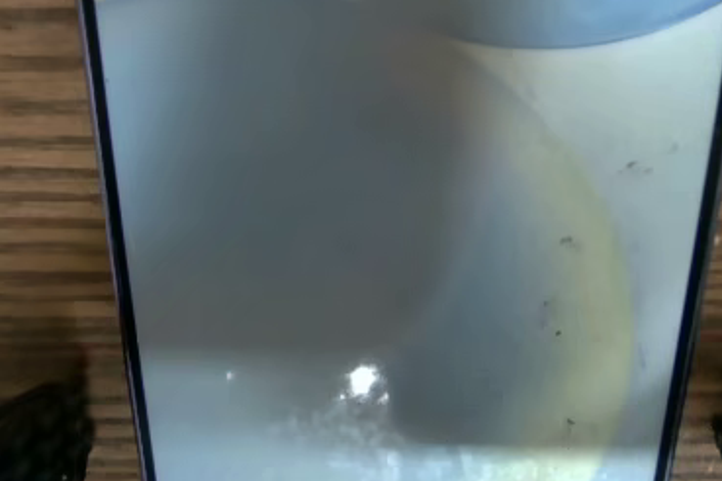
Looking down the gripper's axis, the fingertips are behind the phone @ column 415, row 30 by 6 mm.
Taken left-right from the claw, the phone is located 4 mm to the right.
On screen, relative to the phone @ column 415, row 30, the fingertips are lower.
